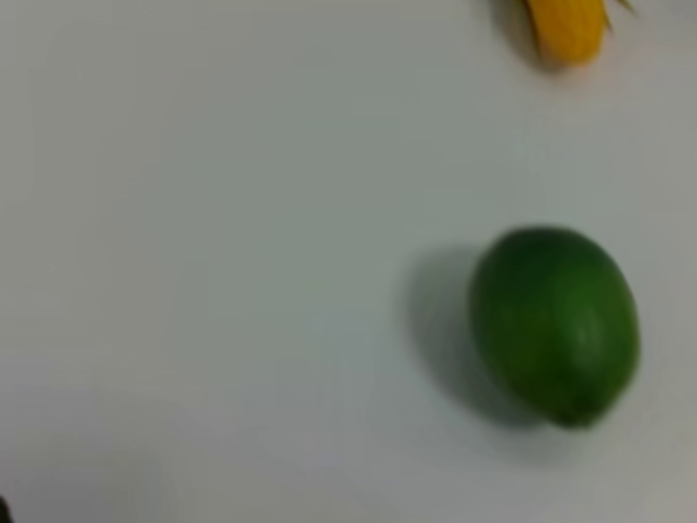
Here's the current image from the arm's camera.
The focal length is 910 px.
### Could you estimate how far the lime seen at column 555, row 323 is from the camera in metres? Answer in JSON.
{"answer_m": 0.338}

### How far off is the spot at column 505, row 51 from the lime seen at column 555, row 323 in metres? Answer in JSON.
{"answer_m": 0.234}

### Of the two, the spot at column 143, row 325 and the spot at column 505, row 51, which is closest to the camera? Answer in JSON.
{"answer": "spot at column 143, row 325"}

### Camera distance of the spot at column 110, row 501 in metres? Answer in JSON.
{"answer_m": 0.380}

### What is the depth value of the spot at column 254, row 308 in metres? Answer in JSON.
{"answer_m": 0.430}

